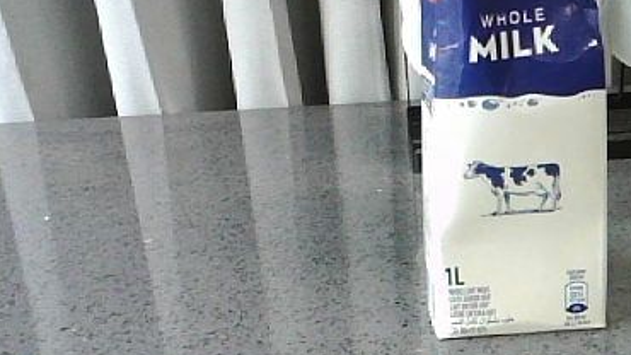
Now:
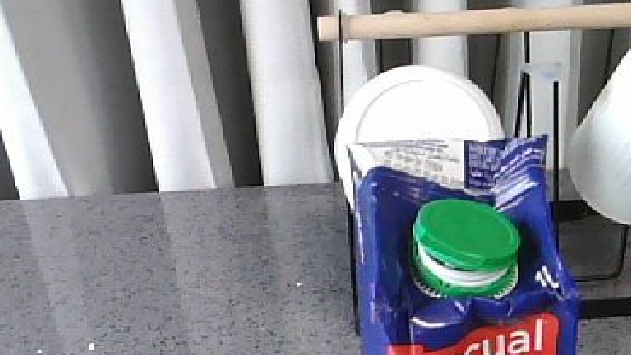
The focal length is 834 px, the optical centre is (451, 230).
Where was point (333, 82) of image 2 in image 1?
[391, 2]
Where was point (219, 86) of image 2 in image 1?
[292, 11]
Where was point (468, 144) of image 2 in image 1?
out of view
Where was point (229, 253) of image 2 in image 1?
[301, 137]
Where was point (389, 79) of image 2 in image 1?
out of view
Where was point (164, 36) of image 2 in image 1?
out of view
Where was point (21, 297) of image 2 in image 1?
[124, 163]
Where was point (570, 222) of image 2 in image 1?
hidden
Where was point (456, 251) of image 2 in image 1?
out of view
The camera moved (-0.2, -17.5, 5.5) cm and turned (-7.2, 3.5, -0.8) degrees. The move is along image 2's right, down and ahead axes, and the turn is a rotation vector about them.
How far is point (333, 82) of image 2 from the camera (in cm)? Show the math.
In image 1: (391, 2)
Lens distortion: small
Without the rotation = (391, 2) rotated by (7.2, -3.5, 0.8) degrees = (340, -118)
Disparity in y = -118 - 82 = -200 px
Pixels from centre = -118 - 230 = -348 px
Depth = (focal length · move down - pixels from centre · move ahead) / disparity = (834 · (-17.5) - (-348) · 5.5) / (-200) = (-14595 - (-1914)) / (-200) = -12681 / (-200) = 63.4 cm
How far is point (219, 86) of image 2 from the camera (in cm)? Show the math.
In image 1: (292, 11)
Lens distortion: small
Without the rotation = (292, 11) rotated by (7.2, -3.5, 0.8) degrees = (234, -112)
Disparity in y = -112 - 86 = -198 px
Pixels from centre = -112 - 230 = -342 px
Depth = (focal length · move down - pixels from centre · move ahead) / disparity = (834 · (-17.5) - (-342) · 5.5) / (-198) = (-14595 - (-1881)) / (-198) = -12714 / (-198) = 64.2 cm
